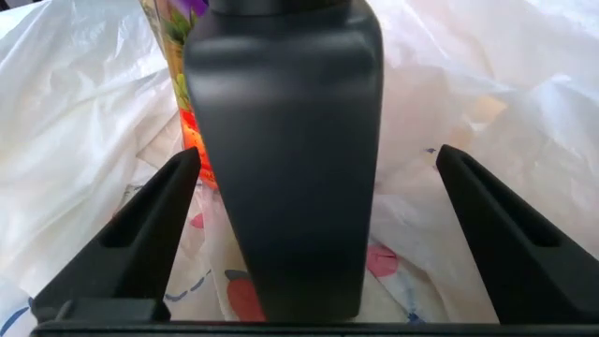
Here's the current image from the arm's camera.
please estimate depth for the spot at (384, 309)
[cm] 10.8 cm
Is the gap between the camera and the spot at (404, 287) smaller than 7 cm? Nope
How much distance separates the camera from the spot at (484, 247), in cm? 9.3 cm
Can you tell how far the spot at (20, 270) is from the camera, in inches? 4.9 in
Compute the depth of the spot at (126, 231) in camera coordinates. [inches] 3.2 in
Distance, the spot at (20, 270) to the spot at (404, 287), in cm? 15.4 cm
